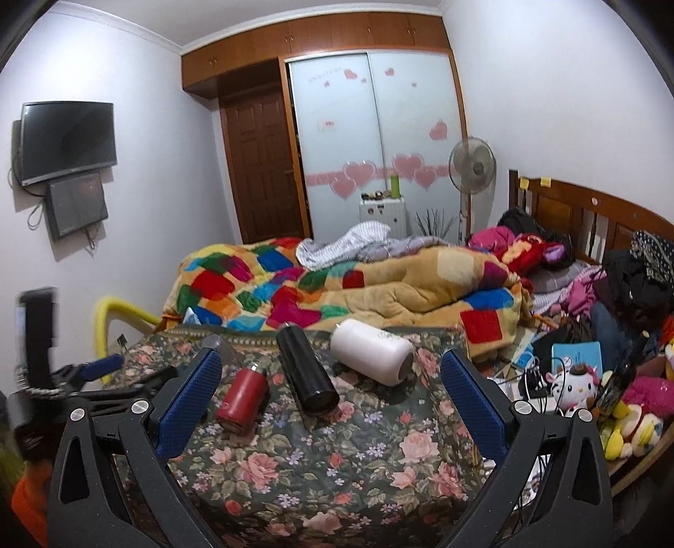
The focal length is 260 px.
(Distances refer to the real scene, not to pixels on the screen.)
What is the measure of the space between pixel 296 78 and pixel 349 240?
1697mm

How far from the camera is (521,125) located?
3.360ft

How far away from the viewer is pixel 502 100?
1118 mm

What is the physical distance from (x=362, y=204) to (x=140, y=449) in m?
1.957

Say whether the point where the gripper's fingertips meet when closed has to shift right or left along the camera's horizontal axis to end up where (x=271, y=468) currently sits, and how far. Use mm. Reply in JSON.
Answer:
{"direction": "left", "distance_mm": 83}

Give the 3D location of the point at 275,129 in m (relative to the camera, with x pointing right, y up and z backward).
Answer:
(-0.572, 1.609, -2.446)

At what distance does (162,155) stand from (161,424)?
224.8 cm

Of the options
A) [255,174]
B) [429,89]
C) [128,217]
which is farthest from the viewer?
[255,174]

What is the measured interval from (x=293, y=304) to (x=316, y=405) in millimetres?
473

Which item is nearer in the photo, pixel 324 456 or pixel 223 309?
pixel 324 456

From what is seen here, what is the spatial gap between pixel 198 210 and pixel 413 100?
2.188m

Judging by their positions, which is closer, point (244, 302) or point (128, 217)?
point (244, 302)

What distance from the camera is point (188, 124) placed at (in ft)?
6.290

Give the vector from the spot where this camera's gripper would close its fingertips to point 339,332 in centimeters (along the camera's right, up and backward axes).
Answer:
(1.7, -5.5, -30.9)

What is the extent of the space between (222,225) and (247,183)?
54.6 centimetres

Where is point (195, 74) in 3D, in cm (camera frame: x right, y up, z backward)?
(-126.2, 193.1, -164.3)

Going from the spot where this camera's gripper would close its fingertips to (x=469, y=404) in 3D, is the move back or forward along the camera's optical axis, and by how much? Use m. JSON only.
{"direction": "back", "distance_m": 0.047}

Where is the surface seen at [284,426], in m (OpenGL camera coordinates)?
(-0.069, -0.232, -0.360)

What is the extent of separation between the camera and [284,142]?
2503 millimetres

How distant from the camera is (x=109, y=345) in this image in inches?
41.07

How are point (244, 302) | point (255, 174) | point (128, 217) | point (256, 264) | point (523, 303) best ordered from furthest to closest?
1. point (255, 174)
2. point (128, 217)
3. point (256, 264)
4. point (244, 302)
5. point (523, 303)

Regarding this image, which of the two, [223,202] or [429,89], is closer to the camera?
[429,89]

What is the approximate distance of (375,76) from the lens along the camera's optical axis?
1.681 meters

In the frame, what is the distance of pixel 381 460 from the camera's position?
0.941ft

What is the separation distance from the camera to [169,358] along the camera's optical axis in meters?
0.679

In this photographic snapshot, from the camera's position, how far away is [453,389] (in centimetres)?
9.7

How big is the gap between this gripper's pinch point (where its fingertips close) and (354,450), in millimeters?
274
